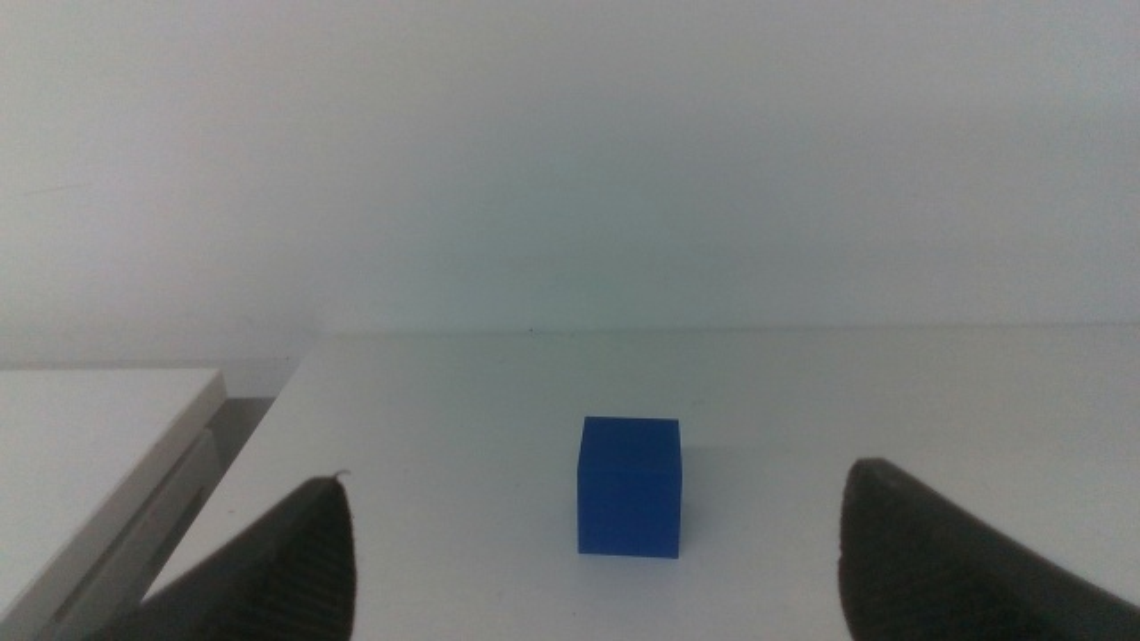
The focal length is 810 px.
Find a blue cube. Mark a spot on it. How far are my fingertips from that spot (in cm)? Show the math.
Where the fingertips would meet: pixel (596, 530), depth ≈ 11.9 cm
Blue cube: pixel (633, 485), depth ≈ 38.4 cm
Ahead = object depth - fingertip depth = 38.4 - 11.9 = 26.5 cm
Right of the fingertips ≈ 2.7 cm
Down from the fingertips ≈ 4.7 cm
Straight-line distance = √(ahead² + right² + down²) = √(26.5² + 2.7² + 4.7²) = 27.0 cm
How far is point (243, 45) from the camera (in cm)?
56.2
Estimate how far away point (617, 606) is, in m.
0.377
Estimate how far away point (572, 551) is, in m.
0.411
